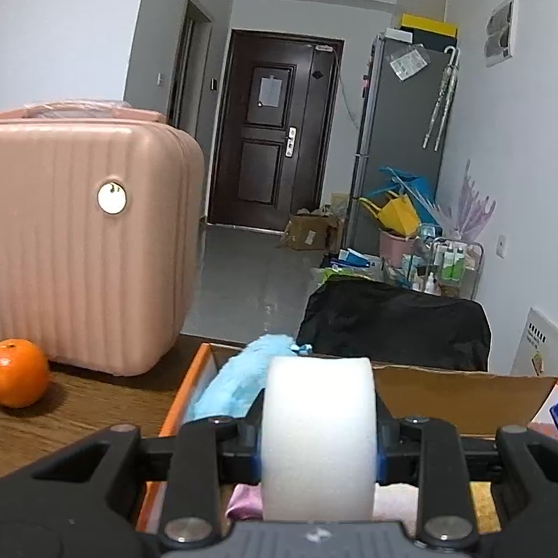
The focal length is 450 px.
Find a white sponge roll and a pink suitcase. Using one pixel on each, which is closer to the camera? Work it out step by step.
White sponge roll: pixel (318, 438), depth ≈ 10.4 cm
Pink suitcase: pixel (55, 243), depth ≈ 34.0 cm
Depths: 10.4 < 34.0
Closer: white sponge roll
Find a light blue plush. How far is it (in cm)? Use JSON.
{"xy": [233, 379], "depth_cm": 25.7}
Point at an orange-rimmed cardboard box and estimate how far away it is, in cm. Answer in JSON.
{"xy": [468, 398], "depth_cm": 37.7}
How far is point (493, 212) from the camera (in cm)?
187.9
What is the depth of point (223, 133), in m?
4.43
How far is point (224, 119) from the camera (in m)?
4.38
